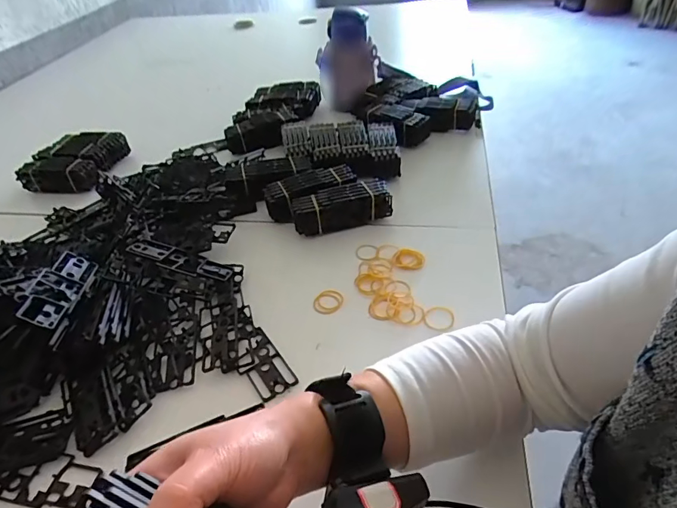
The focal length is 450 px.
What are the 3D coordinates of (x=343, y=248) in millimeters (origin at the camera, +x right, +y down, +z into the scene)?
(6, -7, 576)

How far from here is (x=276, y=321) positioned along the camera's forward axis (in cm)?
48.3

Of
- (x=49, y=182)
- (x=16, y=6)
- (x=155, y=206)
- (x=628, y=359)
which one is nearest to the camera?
(x=628, y=359)

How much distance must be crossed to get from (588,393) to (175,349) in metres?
0.372

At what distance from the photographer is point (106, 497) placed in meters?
0.187

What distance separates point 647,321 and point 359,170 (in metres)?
0.458

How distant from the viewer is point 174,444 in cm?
22.7

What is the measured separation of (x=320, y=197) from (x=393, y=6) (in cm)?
150.6

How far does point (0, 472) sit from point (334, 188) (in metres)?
0.456

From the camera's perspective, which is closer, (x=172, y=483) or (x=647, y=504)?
(x=172, y=483)

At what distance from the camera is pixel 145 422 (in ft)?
1.315

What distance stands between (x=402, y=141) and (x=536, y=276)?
3.525 feet

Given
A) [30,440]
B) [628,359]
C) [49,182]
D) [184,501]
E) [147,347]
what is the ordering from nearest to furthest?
1. [184,501]
2. [628,359]
3. [30,440]
4. [147,347]
5. [49,182]

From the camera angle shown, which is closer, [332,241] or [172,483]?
[172,483]

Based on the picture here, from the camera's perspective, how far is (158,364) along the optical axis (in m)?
0.454

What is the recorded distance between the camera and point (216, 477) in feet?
0.659

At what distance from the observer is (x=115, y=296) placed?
47.6cm

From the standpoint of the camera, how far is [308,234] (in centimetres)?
59.3

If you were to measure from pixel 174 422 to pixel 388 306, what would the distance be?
0.786ft

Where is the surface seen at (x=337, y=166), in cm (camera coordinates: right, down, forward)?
(-0.1, -12.7, 65.4)

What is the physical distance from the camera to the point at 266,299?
510 mm

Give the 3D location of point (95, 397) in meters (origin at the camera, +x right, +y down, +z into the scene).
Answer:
(-0.225, 0.133, 0.411)

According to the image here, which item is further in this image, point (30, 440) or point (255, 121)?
point (255, 121)
